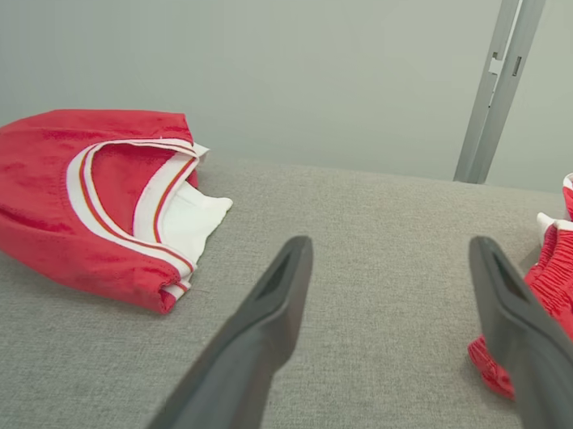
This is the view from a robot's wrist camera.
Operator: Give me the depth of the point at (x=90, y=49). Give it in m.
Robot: 0.747 meters
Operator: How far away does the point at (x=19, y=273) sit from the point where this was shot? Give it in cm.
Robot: 31.0 centimeters
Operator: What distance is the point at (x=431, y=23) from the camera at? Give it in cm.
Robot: 64.8 centimeters
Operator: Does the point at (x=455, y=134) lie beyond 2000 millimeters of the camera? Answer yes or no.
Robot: no
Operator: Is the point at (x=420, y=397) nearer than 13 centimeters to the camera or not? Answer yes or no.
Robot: no
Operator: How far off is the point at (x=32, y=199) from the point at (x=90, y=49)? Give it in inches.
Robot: 21.6 inches
